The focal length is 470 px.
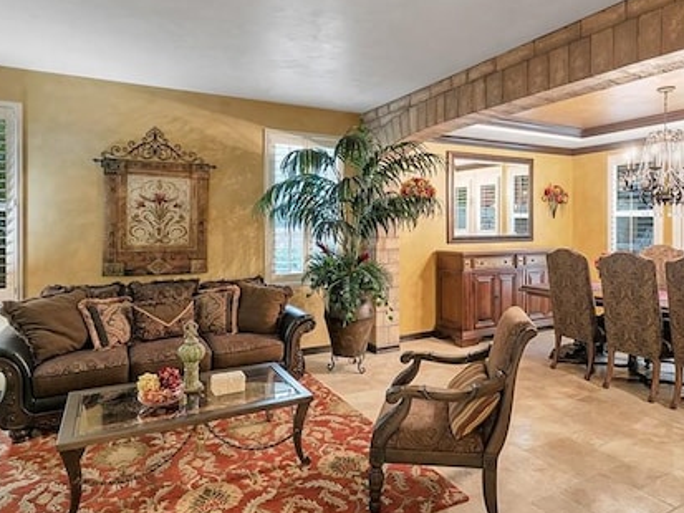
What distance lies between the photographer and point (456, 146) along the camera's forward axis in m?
5.78

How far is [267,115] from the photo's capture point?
482 cm

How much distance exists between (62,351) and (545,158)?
612 centimetres

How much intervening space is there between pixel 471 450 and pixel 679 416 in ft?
7.16

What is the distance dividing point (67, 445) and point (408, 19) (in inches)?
113

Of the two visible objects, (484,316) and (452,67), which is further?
(484,316)

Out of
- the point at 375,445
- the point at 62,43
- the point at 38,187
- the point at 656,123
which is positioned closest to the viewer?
the point at 375,445

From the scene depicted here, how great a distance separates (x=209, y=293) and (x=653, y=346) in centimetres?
364

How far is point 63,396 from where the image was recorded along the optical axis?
130 inches

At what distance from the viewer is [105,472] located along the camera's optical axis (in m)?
2.83

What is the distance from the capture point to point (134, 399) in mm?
2748

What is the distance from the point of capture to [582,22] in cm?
273

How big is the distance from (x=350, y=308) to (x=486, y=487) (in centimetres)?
231

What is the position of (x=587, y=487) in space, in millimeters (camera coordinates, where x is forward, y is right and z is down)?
(2511, 1305, 1218)

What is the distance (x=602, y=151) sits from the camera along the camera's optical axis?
6.42m

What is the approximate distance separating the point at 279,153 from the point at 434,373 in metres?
2.69

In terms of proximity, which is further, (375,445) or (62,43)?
(62,43)

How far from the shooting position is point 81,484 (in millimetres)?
2481

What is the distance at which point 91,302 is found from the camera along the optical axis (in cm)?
379

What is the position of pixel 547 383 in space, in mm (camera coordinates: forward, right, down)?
(4143, 1820, 1109)

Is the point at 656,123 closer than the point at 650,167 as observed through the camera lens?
No

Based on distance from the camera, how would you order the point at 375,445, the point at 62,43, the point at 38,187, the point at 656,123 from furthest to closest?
the point at 656,123
the point at 38,187
the point at 62,43
the point at 375,445

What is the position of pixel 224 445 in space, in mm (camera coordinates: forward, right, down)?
(3099, -721, 1174)
